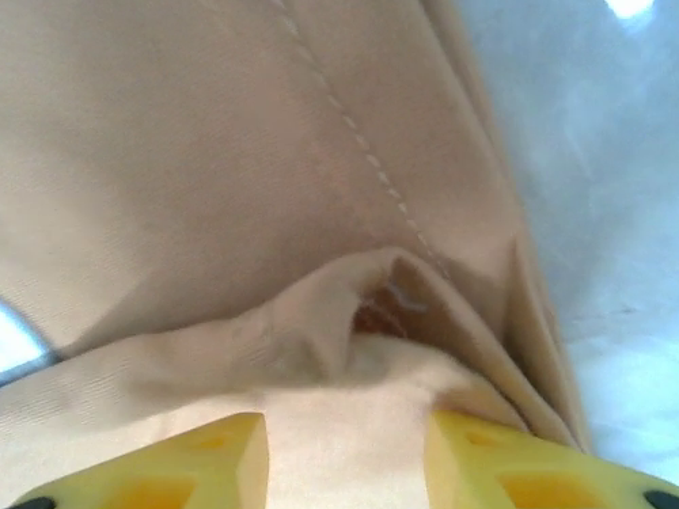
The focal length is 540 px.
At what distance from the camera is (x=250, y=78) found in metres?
0.060

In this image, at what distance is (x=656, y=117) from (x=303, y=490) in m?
0.097

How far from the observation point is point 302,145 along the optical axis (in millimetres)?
66

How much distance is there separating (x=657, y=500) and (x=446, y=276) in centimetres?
3.7

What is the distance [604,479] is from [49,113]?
8.2cm

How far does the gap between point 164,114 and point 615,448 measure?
0.360 feet

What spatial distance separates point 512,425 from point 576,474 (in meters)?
0.018

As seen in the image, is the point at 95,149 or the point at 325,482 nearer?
the point at 95,149

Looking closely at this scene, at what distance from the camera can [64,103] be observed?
6.2 cm

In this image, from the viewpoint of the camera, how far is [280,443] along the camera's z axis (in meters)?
0.104

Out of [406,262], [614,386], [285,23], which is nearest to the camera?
[285,23]

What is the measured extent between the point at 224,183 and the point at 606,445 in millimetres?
96

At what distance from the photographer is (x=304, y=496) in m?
0.118

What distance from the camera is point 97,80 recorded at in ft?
0.197

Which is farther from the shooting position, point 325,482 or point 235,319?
point 325,482

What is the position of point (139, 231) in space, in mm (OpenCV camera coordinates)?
(-29, -3, 76)

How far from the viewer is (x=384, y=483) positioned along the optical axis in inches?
4.40

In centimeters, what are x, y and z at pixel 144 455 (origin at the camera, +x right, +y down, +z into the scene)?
(-2.7, 2.8, 7.5)

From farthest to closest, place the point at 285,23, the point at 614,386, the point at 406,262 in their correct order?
the point at 614,386 > the point at 406,262 > the point at 285,23

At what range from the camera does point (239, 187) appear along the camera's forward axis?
7.0 cm

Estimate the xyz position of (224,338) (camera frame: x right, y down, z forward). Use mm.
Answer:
(-18, 13, 85)

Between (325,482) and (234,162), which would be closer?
(234,162)

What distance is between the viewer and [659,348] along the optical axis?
8.9cm
